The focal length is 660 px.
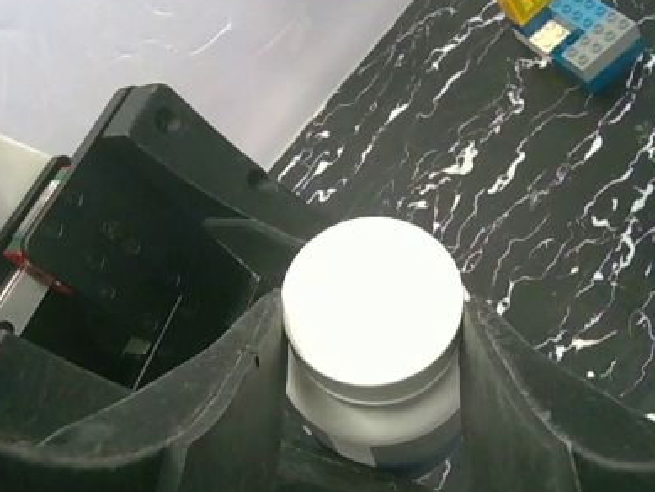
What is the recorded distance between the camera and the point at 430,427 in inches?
5.81

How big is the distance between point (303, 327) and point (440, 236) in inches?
20.34

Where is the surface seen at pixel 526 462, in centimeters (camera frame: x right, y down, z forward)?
(2.5, 2.7, 8.1)

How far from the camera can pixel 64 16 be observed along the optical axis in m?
0.68

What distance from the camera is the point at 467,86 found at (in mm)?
708

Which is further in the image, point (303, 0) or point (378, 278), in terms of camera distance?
point (303, 0)

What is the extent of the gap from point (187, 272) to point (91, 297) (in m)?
0.03

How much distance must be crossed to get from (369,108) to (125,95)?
60.8cm

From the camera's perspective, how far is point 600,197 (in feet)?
1.83

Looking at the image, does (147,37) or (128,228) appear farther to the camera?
(147,37)

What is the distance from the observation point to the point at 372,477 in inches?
6.87

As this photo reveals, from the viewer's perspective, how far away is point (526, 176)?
0.61 m

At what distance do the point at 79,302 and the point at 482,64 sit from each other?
0.61m

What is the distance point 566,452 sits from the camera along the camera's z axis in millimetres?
65

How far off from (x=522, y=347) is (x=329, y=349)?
0.136 ft

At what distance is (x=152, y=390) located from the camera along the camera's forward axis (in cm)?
9.5

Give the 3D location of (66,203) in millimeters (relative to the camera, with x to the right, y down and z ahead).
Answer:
(-69, -12, 181)

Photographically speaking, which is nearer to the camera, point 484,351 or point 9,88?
point 484,351

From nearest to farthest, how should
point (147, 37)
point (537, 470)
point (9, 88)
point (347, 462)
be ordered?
point (537, 470) < point (347, 462) < point (9, 88) < point (147, 37)

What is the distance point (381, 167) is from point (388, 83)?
4.77 inches

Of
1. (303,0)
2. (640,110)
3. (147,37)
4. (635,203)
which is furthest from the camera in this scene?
(303,0)

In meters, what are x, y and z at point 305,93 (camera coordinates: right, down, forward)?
(-0.028, -0.202, 0.876)

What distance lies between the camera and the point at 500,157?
0.64 metres
